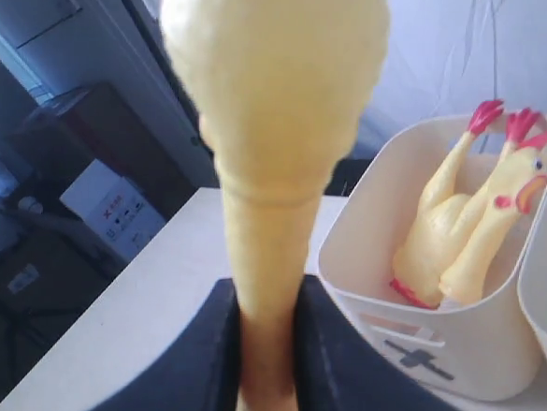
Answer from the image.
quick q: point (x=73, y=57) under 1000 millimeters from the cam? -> No
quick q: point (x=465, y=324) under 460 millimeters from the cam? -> Yes
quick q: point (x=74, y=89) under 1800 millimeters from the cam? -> No
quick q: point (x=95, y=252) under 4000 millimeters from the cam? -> Yes
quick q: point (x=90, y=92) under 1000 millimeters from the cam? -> No
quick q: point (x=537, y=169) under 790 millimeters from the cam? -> Yes
